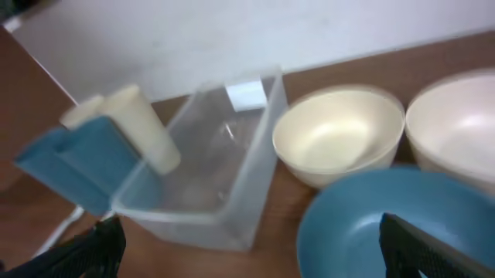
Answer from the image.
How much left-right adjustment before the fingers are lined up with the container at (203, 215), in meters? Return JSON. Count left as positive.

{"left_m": 0.048}

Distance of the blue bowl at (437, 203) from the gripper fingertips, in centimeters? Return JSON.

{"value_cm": 23.9}

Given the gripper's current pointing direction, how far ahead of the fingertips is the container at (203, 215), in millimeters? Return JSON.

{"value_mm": 149}

